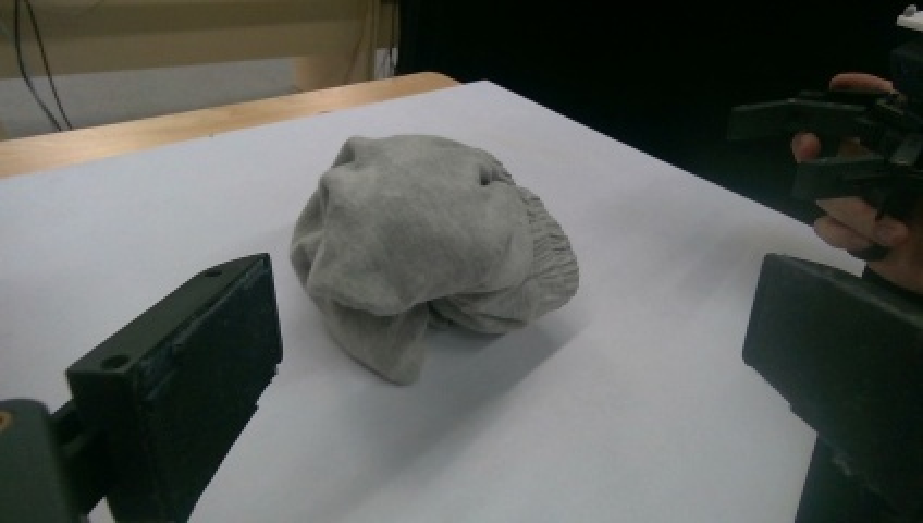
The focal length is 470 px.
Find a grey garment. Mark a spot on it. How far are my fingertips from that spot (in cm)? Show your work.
Where the fingertips would meet: at (504, 288), depth: about 11.2 cm
Grey garment: at (432, 245), depth: about 17.9 cm
Ahead = object depth - fingertip depth = 17.9 - 11.2 = 6.7 cm
Right of the fingertips: about -2.1 cm
Down from the fingertips: about -1.2 cm
Distance = sqrt(ahead^2 + right^2 + down^2) = sqrt(6.7^2 + (-2.1)^2 + (-1.2)^2) = 7.1 cm
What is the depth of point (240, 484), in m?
0.20
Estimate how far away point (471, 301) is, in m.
0.24
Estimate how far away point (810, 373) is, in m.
0.08
